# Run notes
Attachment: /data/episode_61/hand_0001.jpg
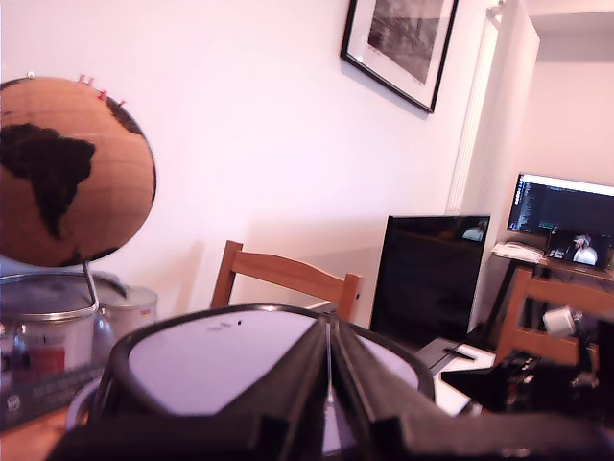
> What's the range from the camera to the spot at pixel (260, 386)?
9.0 cm.
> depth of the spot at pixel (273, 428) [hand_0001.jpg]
6.4 cm.
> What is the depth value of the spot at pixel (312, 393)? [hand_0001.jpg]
9.6 cm.
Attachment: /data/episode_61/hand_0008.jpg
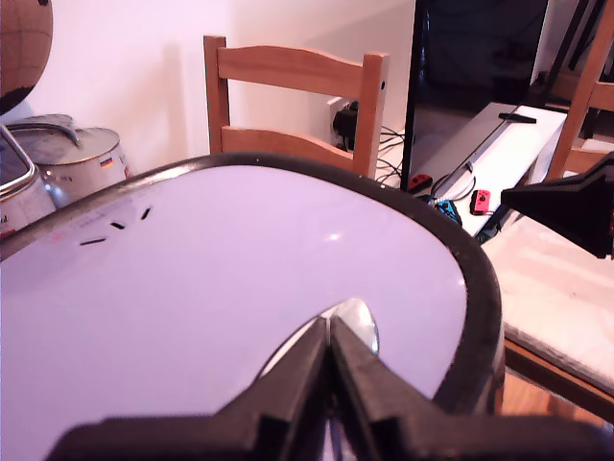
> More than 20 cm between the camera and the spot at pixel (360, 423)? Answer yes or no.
No.
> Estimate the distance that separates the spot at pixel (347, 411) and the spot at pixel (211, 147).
67.4 cm.
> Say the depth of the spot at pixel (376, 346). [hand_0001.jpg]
40.2 cm.
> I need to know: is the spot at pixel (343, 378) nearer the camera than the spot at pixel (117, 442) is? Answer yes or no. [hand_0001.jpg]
No.
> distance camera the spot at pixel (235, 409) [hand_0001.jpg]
8.0 cm.
